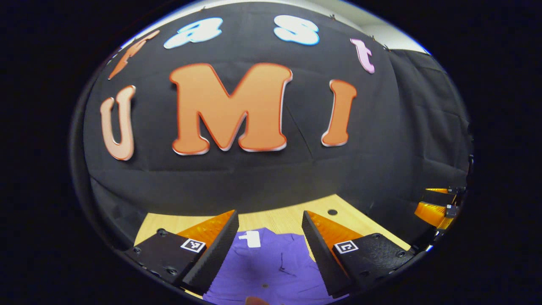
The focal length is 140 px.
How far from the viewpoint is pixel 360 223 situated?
1.701 ft

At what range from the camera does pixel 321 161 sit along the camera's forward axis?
1.839 ft

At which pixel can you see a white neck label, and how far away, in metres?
[253, 239], 0.491 metres

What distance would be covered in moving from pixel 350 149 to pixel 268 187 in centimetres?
43.4

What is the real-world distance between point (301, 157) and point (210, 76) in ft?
1.558

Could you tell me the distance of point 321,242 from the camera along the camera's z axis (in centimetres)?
7.8

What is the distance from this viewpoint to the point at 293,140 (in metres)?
0.483

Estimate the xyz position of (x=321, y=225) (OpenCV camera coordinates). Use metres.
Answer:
(0.047, 0.074, 0.105)

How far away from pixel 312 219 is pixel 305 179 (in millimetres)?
490

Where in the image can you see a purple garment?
(266, 267)

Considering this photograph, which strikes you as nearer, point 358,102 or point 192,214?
point 358,102

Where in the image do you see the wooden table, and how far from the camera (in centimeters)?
(288, 219), 63.7 centimeters

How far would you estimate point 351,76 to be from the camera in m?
0.403

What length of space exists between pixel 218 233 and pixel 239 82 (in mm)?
437

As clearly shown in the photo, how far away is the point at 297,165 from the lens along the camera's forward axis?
54.2cm

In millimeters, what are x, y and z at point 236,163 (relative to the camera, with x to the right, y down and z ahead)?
(-129, 30, 486)

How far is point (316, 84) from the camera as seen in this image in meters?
0.407

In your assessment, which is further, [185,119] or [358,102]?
[358,102]

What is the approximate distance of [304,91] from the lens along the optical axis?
0.413 metres
